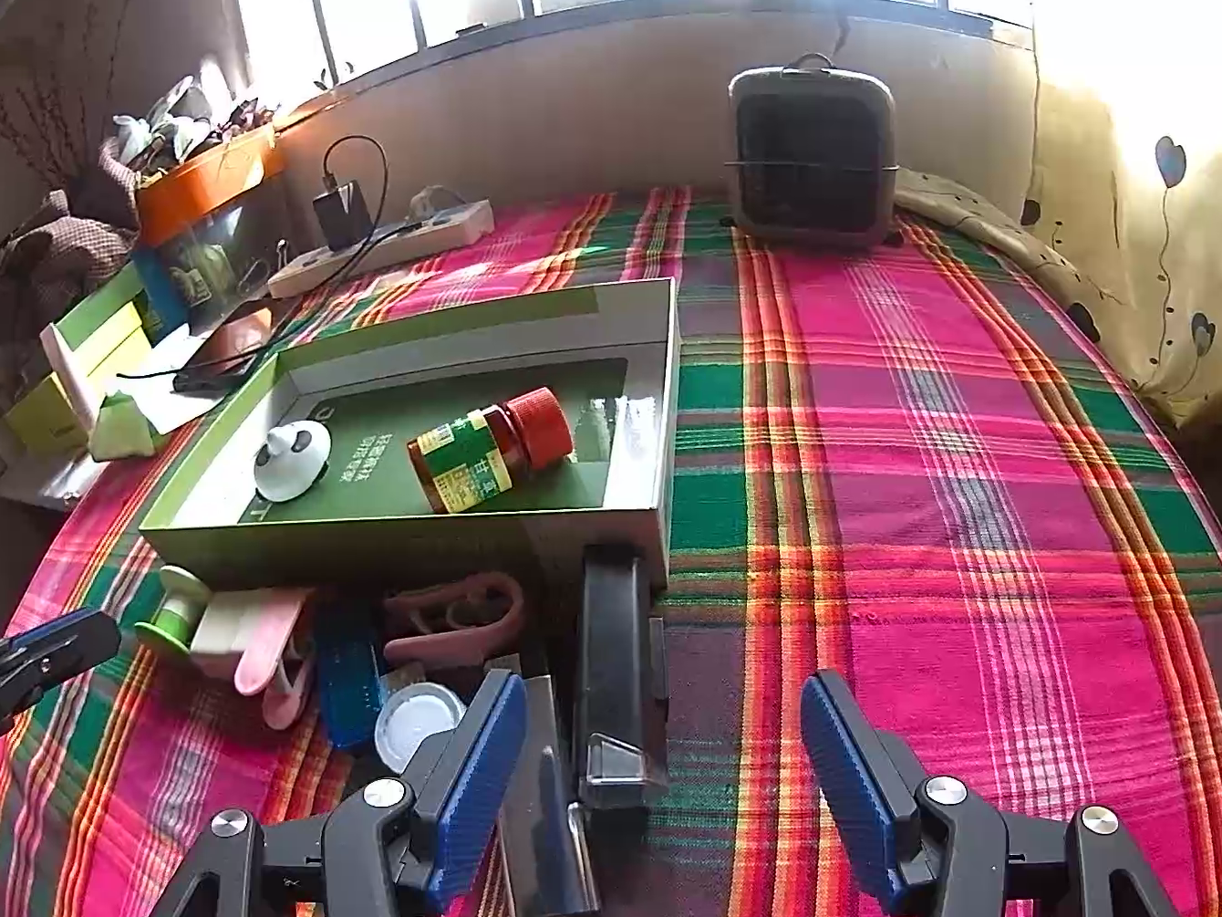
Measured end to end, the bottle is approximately 5.5 centimetres.
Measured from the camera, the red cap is 18.9 centimetres away.
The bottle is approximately 3.0 centimetres in width.
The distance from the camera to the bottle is 18.4 centimetres.
